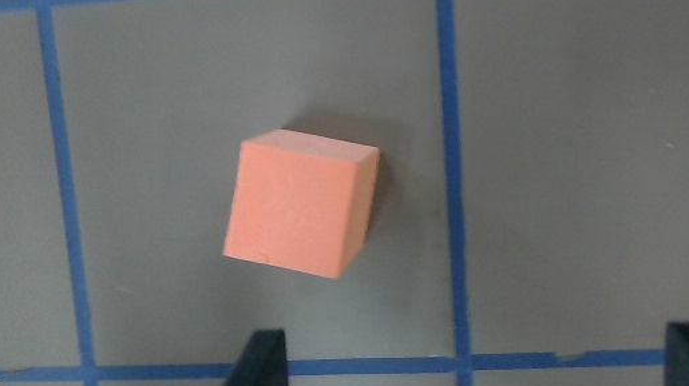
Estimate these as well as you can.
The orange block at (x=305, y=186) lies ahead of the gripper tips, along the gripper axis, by 15 centimeters.
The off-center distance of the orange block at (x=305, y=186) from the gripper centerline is 7 centimeters left.
